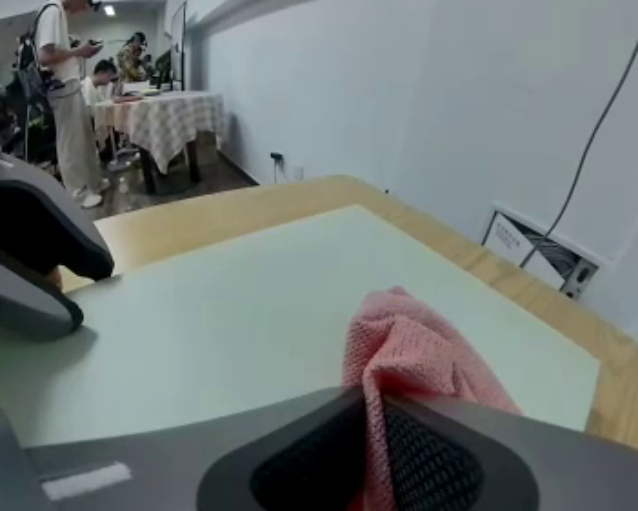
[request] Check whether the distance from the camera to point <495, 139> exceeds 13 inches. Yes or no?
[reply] yes
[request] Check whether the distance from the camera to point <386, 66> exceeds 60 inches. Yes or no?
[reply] no
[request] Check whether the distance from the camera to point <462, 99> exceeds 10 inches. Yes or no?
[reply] yes
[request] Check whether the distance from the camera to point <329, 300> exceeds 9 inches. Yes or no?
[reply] no
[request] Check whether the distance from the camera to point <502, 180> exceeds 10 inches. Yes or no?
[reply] yes
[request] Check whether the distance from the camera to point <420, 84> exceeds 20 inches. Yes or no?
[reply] yes
